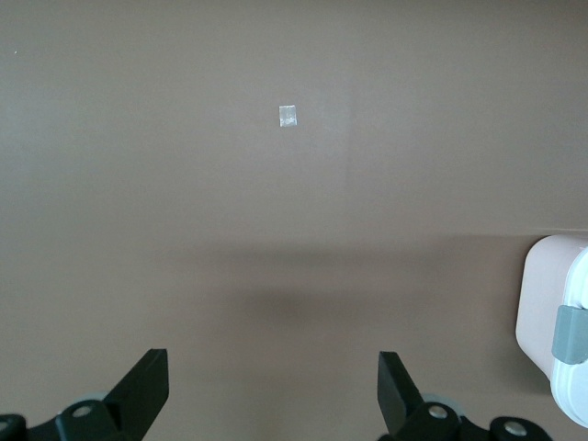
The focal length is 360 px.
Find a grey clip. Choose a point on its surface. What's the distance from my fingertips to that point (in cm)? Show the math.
Where the fingertips would meet: pixel (274, 359), depth ≈ 16.4 cm
Grey clip: pixel (571, 339), depth ≈ 48.8 cm
Ahead = object depth - fingertip depth = 48.8 - 16.4 = 32.4 cm
Right of the fingertips ≈ 38.9 cm
Down from the fingertips ≈ 9.7 cm
Total distance = sqrt(ahead^2 + right^2 + down^2) = sqrt(32.4^2 + 38.9^2 + 9.7^2) = 51.5 cm
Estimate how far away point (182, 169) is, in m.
0.55
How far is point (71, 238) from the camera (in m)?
0.58
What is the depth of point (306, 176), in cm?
55.5
